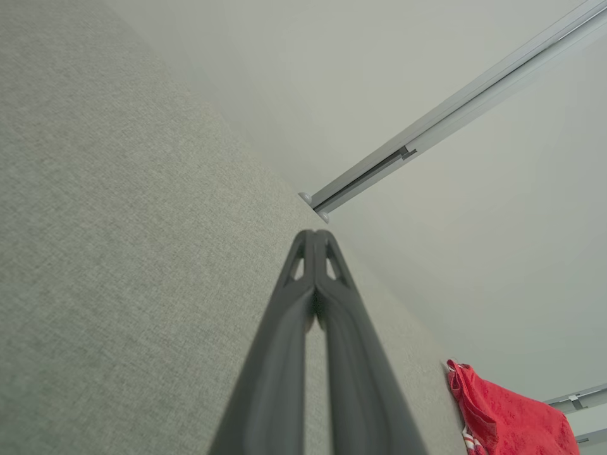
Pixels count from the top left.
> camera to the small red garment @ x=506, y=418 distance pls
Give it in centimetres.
The camera is 45.7 centimetres from the small red garment @ x=506, y=418.
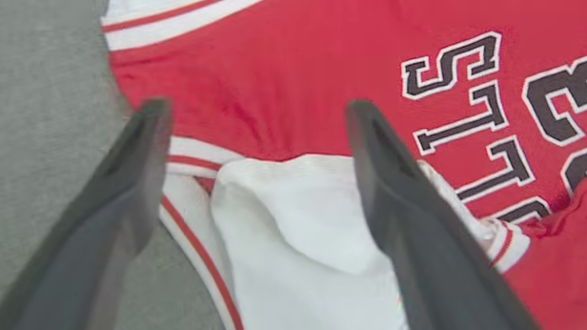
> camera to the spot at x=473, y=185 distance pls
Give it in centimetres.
The camera is 25.8 centimetres from the spot at x=473, y=185.
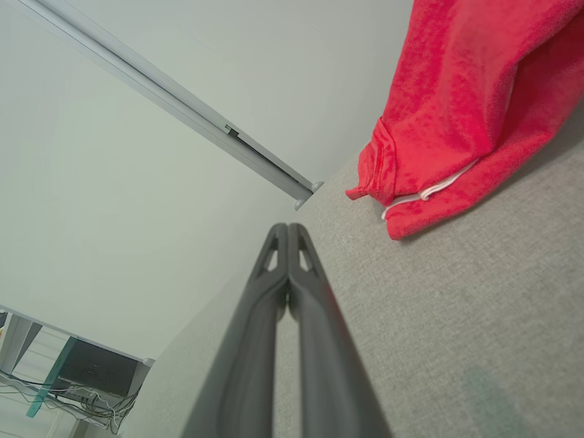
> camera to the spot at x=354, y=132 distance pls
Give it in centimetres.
The camera is 69.7 centimetres from the spot at x=354, y=132.
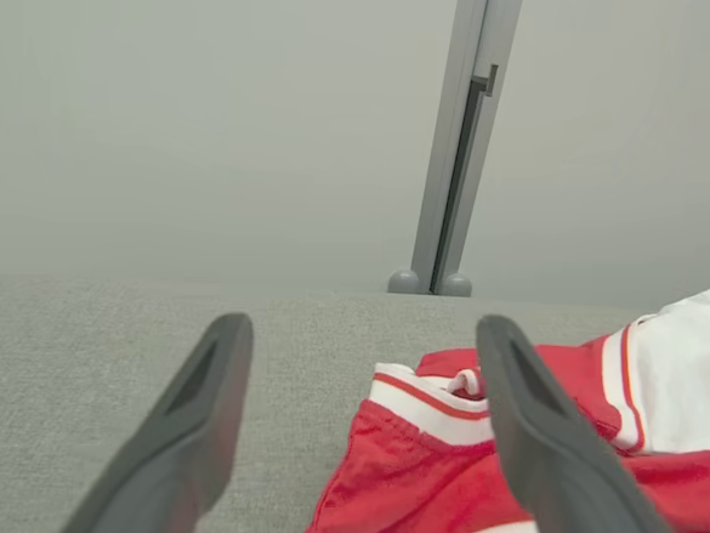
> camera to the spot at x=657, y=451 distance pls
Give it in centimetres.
The camera is 26.1 centimetres from the spot at x=657, y=451.
